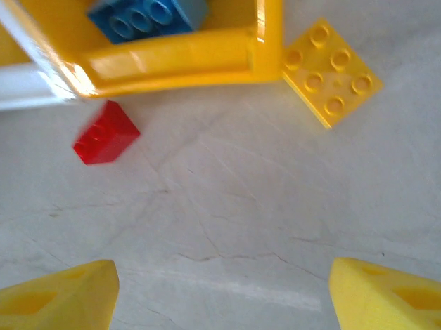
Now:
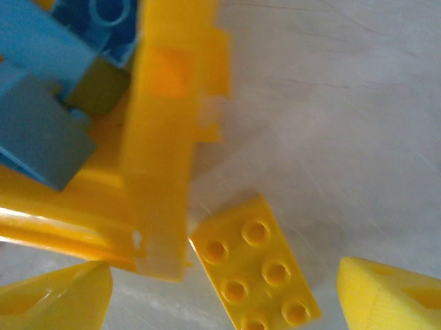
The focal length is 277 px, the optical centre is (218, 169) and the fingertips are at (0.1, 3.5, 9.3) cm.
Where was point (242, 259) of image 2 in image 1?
[313, 59]
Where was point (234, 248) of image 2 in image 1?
[307, 53]
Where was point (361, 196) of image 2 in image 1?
[400, 7]
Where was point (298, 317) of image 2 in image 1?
[365, 87]
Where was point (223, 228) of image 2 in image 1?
[297, 41]
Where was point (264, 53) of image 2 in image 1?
out of view
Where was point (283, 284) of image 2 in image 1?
[347, 63]
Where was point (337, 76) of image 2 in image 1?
out of view
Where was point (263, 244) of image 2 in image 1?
[327, 42]
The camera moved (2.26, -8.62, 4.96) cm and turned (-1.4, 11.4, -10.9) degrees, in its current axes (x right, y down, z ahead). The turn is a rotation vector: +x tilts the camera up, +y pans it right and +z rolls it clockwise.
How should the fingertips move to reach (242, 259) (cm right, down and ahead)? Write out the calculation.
Same point in image 1: (313, 59)
Lens distortion: small
Without the rotation = (313, 59) rotated by (1.4, -11.4, 10.9) degrees = (274, 71)
Shift in y = 71 - 259 = -188 px
Pixels from centre = 71 - 169 = -98 px
Depth = (focal length * move down - pixels from centre * move ahead) / shift = (277 * (-8.62) - (-98) * 4.96) / (-188) = (-2387.74 - (-486.08)) / (-188) = -1901.66 / (-188) = 10.1 cm
Right of the camera = (x - centre x) * depth / focal length = (242 - 218) * 10.1 / 277 = 0.9 cm
Down from the camera = (y - centre y) * depth / focal length = (259 - 169) * 10.1 / 277 = 3.3 cm
From the fingertips = (right, down, depth) - fingertips = (0.9, 3.3, 10.1) - (0.1, 3.5, 9.3) = (0.8, -0.2, 0.8) cm
If I closed now, would that point be between the fingertips? maybe
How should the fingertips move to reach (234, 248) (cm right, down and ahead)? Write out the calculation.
Same point in image 1: (307, 53)
Lens distortion: small
Without the rotation = (307, 53) rotated by (1.4, -11.4, 10.9) degrees = (270, 64)
Shift in y = 64 - 248 = -184 px
Pixels from centre = 64 - 169 = -105 px
Depth = (focal length * move down - pixels from centre * move ahead) / shift = (277 * (-8.62) - (-105) * 4.96) / (-184) = (-2387.74 - (-520.8)) / (-184) = -1866.94 / (-184) = 10.1 cm
Right of the camera = (x - centre x) * depth / focal length = (234 - 218) * 10.1 / 277 = 0.6 cm
Down from the camera = (y - centre y) * depth / focal length = (248 - 169) * 10.1 / 277 = 2.9 cm
From the fingertips = (right, down, depth) - fingertips = (0.6, 2.9, 10.1) - (0.1, 3.5, 9.3) = (0.5, -0.6, 0.8) cm
If I closed now, would that point be between the fingertips? maybe
